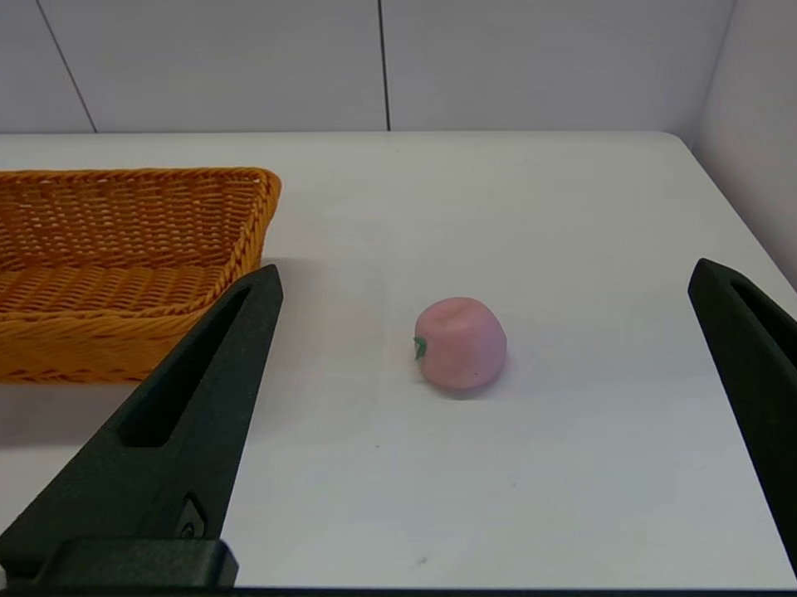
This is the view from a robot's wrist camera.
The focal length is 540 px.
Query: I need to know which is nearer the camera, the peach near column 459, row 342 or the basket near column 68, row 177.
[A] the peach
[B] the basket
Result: [A]
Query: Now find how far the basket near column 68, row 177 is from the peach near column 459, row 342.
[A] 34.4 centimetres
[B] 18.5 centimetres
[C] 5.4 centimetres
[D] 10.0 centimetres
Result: [A]
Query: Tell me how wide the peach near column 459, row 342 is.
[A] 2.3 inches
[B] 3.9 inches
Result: [A]
